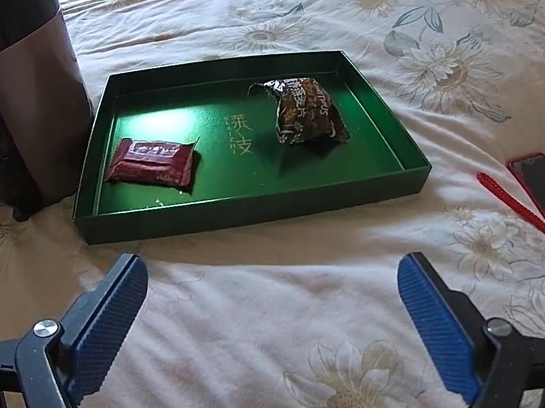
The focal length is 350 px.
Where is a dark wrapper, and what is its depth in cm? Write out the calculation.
Location: (309, 115)
Edges: (297, 78), (300, 142)
Size in the image = √((300 − 297)² + (142 − 78)²) = 64 px
True size ≈ 6.3 cm
Depth = focal length × true size ÷ size in the image = 350 × 6.3 ÷ 64 = 34.5 cm
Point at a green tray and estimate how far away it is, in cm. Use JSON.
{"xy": [249, 178], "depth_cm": 30.8}
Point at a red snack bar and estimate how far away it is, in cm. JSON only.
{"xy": [137, 161], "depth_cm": 30.2}
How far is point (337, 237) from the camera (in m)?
0.26
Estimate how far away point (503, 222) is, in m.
0.25
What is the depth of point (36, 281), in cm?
20.1
